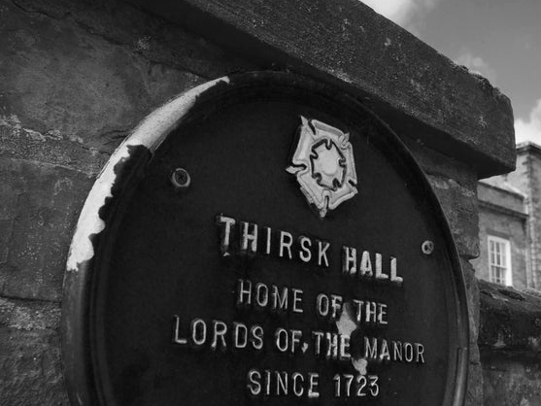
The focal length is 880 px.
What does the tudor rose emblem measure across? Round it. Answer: about 9 cm
